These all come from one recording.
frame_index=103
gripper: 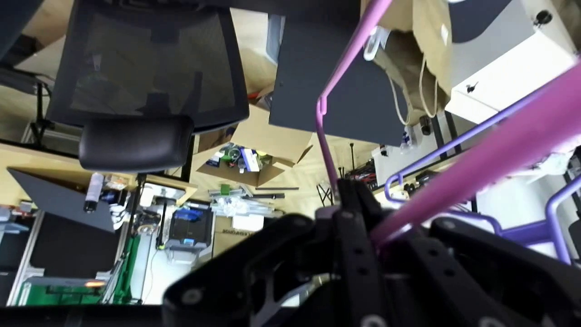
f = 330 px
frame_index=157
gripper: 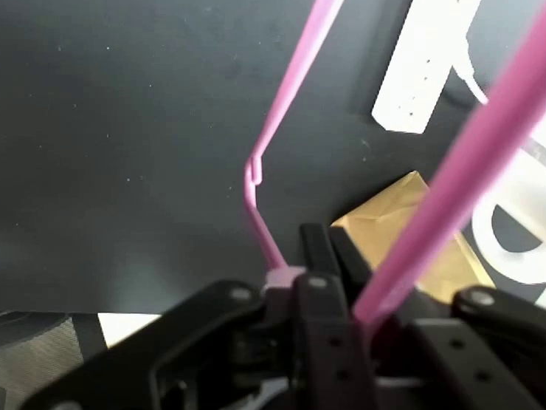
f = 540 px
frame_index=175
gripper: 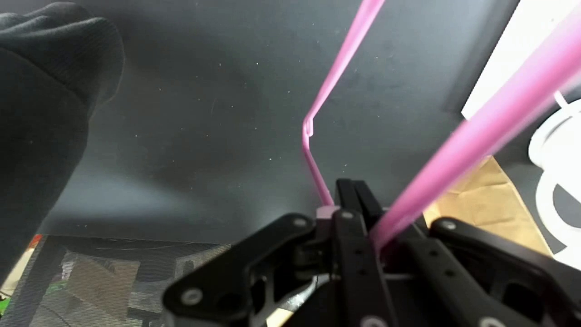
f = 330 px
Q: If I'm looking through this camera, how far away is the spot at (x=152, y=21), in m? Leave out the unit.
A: 0.38
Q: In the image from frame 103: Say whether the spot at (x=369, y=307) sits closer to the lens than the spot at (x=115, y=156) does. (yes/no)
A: yes
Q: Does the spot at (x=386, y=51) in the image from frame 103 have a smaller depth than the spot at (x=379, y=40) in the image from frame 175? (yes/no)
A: no
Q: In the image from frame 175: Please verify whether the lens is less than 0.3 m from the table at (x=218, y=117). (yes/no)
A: no
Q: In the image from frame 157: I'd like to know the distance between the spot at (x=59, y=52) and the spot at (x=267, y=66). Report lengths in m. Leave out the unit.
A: 0.21
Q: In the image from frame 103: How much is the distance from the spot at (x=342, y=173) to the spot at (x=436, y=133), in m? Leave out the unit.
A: 1.50
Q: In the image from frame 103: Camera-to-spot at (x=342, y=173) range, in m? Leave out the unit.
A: 3.64
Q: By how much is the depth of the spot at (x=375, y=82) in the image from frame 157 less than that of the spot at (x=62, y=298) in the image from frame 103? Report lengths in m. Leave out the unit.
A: 2.87
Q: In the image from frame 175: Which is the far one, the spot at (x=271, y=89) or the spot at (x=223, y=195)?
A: spot at (x=223, y=195)
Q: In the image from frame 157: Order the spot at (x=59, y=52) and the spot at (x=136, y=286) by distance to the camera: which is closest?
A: spot at (x=59, y=52)
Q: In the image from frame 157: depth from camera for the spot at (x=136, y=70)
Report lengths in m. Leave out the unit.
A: 0.54
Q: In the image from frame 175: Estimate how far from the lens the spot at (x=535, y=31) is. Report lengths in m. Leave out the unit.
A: 0.40
